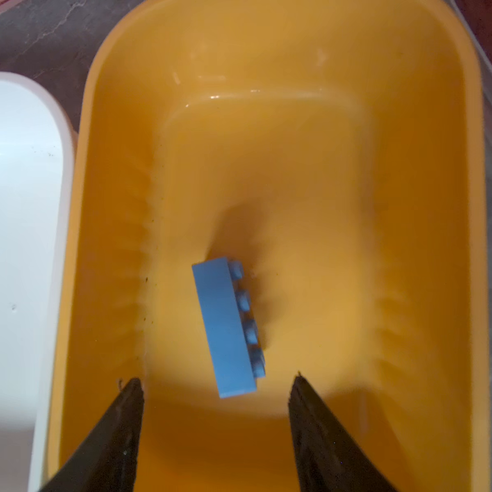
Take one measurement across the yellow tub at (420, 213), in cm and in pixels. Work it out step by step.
Actual span: about 16.4 cm
Edge pixels: (67, 246), (486, 246)
Span in pixels = 486 - 67 = 419 px
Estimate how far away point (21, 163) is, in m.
0.204
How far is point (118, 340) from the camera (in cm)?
15.5
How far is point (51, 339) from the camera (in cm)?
12.1
